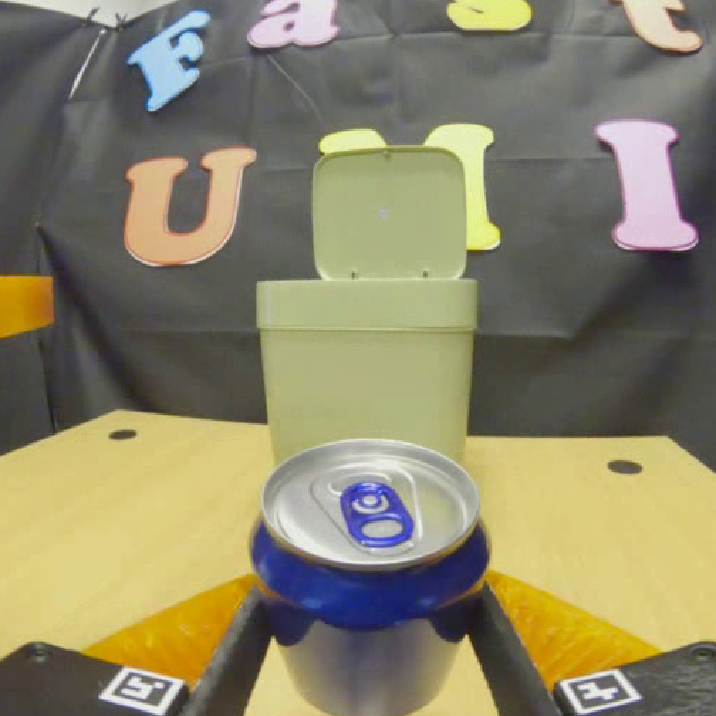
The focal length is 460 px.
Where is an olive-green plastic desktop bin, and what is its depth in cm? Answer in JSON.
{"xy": [367, 328], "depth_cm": 37.3}
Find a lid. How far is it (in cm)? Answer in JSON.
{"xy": [387, 189], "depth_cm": 51.7}
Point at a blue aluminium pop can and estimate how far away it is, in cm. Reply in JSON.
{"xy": [367, 544], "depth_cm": 9.7}
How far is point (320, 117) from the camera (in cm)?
80.3
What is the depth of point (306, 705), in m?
0.221
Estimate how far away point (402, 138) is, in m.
0.782
